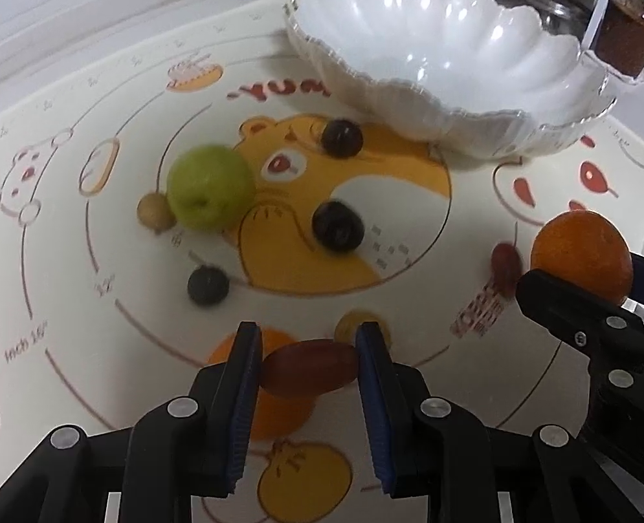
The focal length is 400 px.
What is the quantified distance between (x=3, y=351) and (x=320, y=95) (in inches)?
11.53

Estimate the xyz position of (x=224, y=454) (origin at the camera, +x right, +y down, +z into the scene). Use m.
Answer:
(-0.018, 0.038, 0.069)

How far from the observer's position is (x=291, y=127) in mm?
278

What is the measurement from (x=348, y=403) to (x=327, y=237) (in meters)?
0.085

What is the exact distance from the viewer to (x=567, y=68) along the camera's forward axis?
0.975 feet

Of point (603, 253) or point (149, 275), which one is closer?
point (603, 253)

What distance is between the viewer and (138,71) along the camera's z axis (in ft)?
1.028

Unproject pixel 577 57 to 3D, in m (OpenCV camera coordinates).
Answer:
(0.250, -0.190, 0.289)

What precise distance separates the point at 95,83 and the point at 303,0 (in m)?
0.207

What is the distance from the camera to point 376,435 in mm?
83

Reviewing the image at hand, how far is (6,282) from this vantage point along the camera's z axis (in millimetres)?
189

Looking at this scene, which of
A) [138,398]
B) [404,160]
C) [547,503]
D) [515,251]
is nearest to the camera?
[547,503]

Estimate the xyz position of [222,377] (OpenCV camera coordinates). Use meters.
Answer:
(-0.023, 0.028, 0.091)

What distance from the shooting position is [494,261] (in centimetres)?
22.6

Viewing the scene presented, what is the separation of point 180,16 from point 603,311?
1.609 ft

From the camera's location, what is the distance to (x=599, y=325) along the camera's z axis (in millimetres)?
100

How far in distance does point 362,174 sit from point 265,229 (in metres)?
0.077

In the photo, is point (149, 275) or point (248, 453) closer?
point (248, 453)

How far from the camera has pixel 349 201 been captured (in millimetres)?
243

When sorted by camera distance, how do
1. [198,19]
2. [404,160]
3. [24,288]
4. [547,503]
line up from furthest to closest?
1. [198,19]
2. [404,160]
3. [24,288]
4. [547,503]

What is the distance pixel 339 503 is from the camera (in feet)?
0.495

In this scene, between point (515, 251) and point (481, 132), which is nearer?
point (481, 132)

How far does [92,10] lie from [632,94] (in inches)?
28.90
